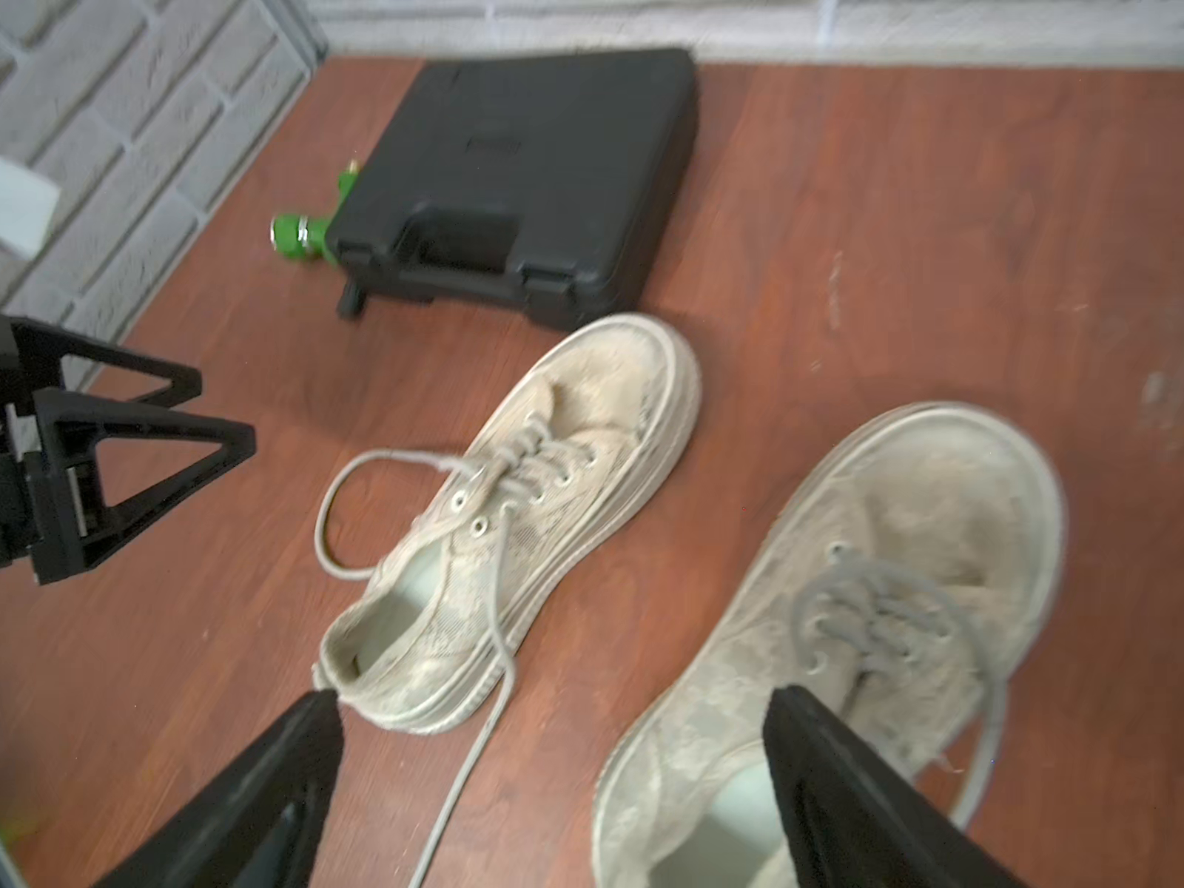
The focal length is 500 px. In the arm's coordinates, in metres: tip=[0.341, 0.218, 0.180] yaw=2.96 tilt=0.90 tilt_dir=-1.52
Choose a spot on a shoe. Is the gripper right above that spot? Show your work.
Shoe: at (893, 599)
Going straight down, the gripper lands at: (654, 689)
Error right in the image ≈ 0.098 m
Error up in the image ≈ 0.033 m
Image right, in the arm's axes = (cos(yaw), sin(yaw)) = (cos(2.96), sin(2.96)) = (-0.984, 0.181)
Image up, in the arm's axes = (-sin(yaw), cos(yaw)) = (-0.181, -0.984)
Move = error right · image right + error up · image up = 0.098 · (-0.984, 0.181) + 0.033 · (-0.181, -0.984) = (-0.102, -0.015) m
Goal = tip + move = (0.341, 0.218) + (-0.102, -0.015) = (0.239, 0.203) m
Distance to move = √((-0.102)² + (-0.015)²) = 0.103 m
Lined up (within 0.02 m)? 0.103 ≥ 0.02, so no
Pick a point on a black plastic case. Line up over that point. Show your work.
Black plastic case: at (508, 201)
Going straight down, the gripper lands at: (654, 689)
Error right in the image ≈ -0.068 m
Error up in the image ≈ 0.259 m
Image right, in the arm's axes = (cos(yaw), sin(yaw)) = (cos(2.96), sin(2.96)) = (-0.984, 0.181)
Image up, in the arm's axes = (-sin(yaw), cos(yaw)) = (-0.181, -0.984)
Move = error right · image right + error up · image up = -0.068 · (-0.984, 0.181) + 0.259 · (-0.181, -0.984) = (0.020, -0.267) m
Goal = tip + move = (0.341, 0.218) + (0.020, -0.267) = (0.361, -0.049) m
Distance to move = √(0.020² + (-0.267)²) = 0.268 m
Lined up before the move (within 0.02 m)? 0.268 ≥ 0.02, so no
